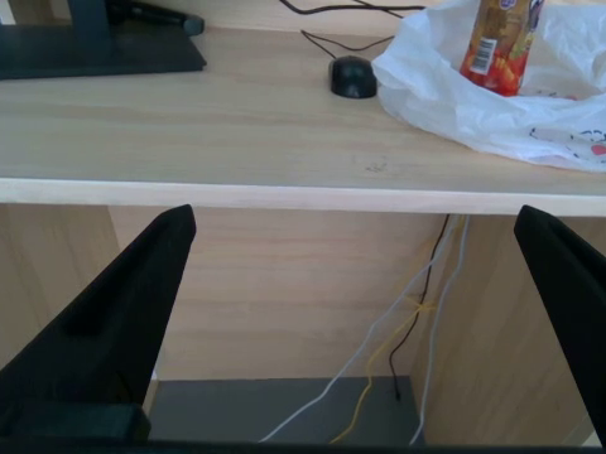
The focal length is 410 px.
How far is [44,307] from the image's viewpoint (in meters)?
0.65

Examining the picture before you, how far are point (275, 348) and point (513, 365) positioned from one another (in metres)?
0.63

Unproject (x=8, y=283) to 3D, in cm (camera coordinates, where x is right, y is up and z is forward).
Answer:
(-39.2, -7.5, 56.7)

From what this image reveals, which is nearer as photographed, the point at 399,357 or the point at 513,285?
the point at 513,285

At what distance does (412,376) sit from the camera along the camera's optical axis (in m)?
1.13

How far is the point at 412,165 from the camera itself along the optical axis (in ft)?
1.05

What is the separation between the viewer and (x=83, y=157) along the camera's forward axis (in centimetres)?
32.0

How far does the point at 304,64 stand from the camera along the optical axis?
0.51 meters

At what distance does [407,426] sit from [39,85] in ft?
3.55

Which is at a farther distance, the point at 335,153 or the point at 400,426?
the point at 400,426

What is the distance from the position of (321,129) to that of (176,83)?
177 mm

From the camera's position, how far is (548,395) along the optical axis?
578mm

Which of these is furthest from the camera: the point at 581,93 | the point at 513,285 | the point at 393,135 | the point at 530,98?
the point at 513,285

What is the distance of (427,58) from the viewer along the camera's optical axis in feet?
0.99

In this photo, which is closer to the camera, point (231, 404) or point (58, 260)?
point (58, 260)

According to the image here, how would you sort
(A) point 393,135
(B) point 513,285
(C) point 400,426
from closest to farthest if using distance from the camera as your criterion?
(A) point 393,135
(B) point 513,285
(C) point 400,426

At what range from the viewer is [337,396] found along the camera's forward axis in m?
1.13

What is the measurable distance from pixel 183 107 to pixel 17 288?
392 mm

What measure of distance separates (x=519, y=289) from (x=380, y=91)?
438mm

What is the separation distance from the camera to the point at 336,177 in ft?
1.00

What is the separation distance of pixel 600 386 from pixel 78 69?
0.50 m

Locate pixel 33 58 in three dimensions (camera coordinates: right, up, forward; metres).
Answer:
(-0.280, 0.175, 0.446)

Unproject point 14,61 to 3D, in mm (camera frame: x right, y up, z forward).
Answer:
(-293, 169, 437)
